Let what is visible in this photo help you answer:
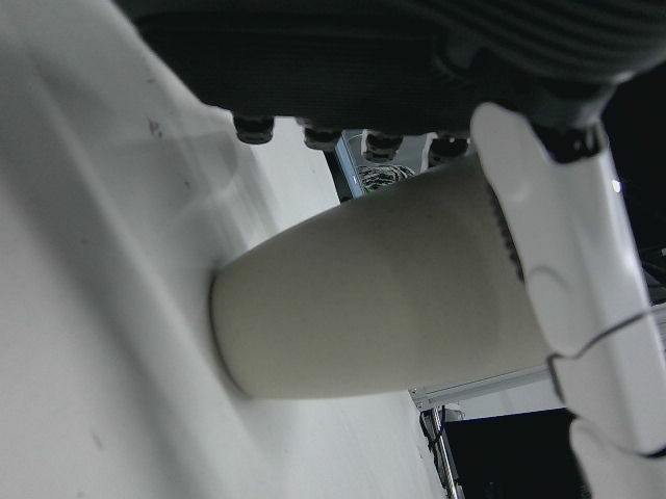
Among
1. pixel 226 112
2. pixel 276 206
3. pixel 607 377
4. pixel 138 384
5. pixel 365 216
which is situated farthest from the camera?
pixel 276 206

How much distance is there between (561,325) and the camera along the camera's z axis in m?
0.080

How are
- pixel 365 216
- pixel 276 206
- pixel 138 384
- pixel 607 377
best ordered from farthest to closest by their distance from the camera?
pixel 276 206 > pixel 365 216 > pixel 138 384 > pixel 607 377

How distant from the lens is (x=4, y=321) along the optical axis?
0.088 meters

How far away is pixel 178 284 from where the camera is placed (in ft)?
0.506

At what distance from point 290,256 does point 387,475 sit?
1.009ft

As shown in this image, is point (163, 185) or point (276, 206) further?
point (276, 206)

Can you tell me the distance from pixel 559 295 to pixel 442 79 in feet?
0.134

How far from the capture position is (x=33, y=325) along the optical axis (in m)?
0.094

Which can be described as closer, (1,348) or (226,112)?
(1,348)

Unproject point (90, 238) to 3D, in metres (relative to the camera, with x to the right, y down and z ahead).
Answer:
(-0.060, -0.002, 0.118)

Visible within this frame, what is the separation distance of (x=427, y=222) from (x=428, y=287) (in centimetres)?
1.8

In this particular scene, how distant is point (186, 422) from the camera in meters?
0.135

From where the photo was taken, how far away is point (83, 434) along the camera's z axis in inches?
3.86

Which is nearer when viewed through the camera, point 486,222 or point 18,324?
point 18,324

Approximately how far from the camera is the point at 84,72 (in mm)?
137

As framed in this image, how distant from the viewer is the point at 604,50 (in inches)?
2.27

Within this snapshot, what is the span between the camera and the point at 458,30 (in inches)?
2.45

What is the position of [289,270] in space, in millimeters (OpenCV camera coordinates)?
(-14, 7, 153)

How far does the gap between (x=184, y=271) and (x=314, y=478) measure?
0.125 metres

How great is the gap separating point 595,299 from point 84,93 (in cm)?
13.6

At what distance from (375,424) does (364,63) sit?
0.373m

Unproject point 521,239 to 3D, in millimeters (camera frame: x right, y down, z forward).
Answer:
(31, -1, 80)
